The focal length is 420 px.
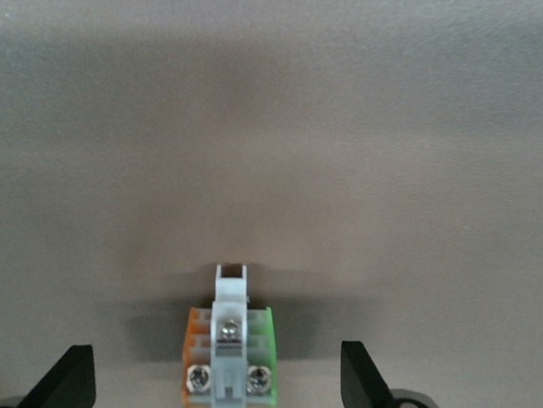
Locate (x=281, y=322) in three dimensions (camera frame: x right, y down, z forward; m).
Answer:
(0.004, 0.045, 0.162)

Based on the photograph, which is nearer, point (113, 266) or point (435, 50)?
point (435, 50)

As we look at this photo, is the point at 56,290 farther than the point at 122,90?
Yes

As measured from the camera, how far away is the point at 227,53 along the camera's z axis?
0.122 m

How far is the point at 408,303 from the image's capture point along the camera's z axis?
0.162m

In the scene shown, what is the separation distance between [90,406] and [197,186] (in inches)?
3.40

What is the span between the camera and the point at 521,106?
13.5cm

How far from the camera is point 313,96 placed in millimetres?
129

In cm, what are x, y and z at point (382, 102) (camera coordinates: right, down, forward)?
(3.4, -3.2, 13.1)

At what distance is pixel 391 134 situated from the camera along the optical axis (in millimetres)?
136

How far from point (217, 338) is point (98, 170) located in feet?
0.215

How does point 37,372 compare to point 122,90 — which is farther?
point 37,372

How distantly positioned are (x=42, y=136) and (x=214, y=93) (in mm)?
56

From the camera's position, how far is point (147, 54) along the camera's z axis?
0.394 feet

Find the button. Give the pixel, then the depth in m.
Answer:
(229, 363), 0.123 m

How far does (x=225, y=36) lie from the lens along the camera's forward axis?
0.120m

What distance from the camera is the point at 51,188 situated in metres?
0.134
